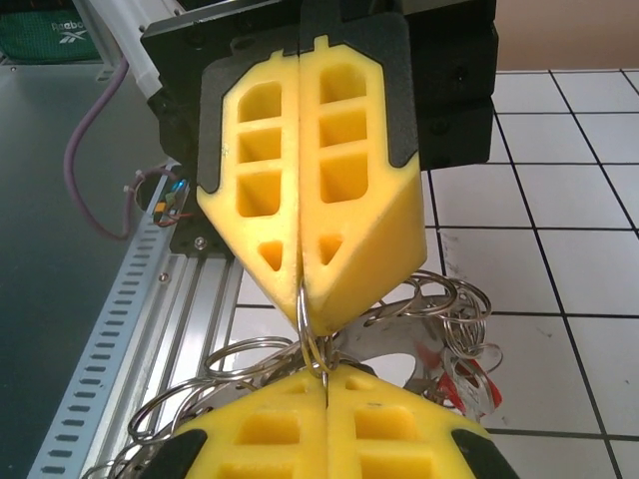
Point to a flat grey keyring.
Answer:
(400, 343)

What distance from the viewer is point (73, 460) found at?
0.299 m

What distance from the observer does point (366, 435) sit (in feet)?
0.234

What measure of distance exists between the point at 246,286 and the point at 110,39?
51.9 cm

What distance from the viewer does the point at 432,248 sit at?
1.314 ft

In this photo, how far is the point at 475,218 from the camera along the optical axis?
42.2cm

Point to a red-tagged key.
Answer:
(468, 381)

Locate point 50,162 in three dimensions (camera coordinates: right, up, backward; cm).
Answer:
(-35.7, 10.8, -51.8)

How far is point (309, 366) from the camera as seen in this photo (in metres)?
0.083

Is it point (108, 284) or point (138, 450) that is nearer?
point (138, 450)

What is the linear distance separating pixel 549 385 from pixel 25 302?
48.6 cm

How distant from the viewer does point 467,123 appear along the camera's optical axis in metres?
0.129

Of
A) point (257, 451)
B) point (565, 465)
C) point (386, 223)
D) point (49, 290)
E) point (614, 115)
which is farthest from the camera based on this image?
point (614, 115)

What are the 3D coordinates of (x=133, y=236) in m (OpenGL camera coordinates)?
(-0.205, 0.008, -0.432)

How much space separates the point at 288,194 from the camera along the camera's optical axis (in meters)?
0.084

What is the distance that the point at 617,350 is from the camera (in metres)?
0.327

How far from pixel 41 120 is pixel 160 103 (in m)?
0.370

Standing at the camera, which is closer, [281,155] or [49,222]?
[281,155]
